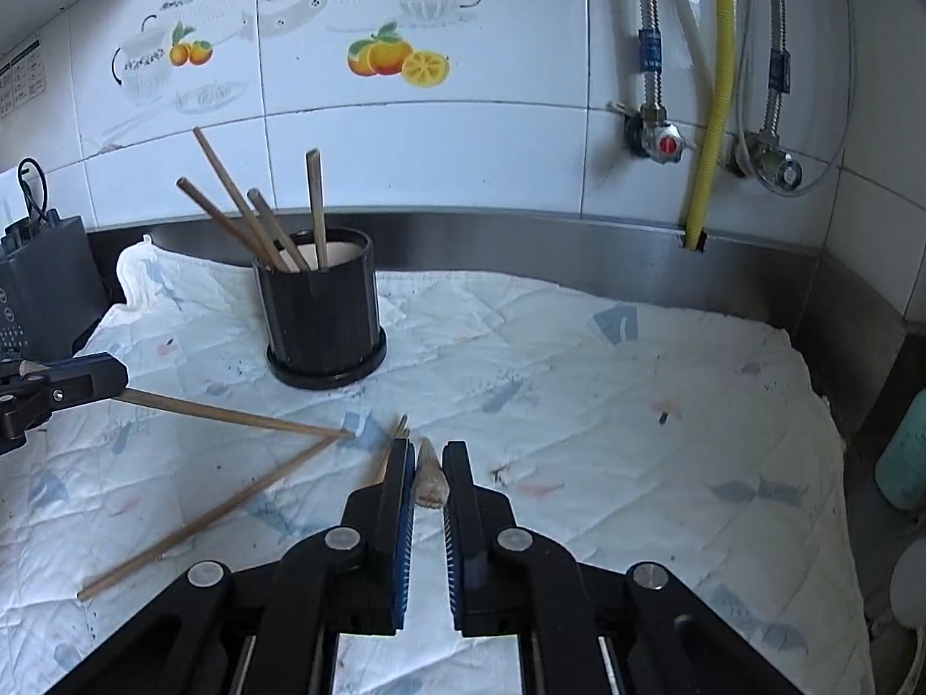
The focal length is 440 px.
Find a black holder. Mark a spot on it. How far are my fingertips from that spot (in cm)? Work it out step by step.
Where the fingertips would meet: at (427, 456), depth ≈ 12.9 cm
Black holder: at (327, 339), depth ≈ 35.8 cm
Ahead = object depth - fingertip depth = 35.8 - 12.9 = 22.9 cm
Right of the fingertips ≈ -8.0 cm
Down from the fingertips ≈ -3.3 cm
Straight-line distance = √(ahead² + right² + down²) = √(22.9² + (-8.0)² + (-3.3)²) = 24.5 cm
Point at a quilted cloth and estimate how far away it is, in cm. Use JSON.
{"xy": [674, 436], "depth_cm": 30.0}
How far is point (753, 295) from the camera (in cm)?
39.1
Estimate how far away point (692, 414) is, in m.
0.315
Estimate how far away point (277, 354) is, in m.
0.384
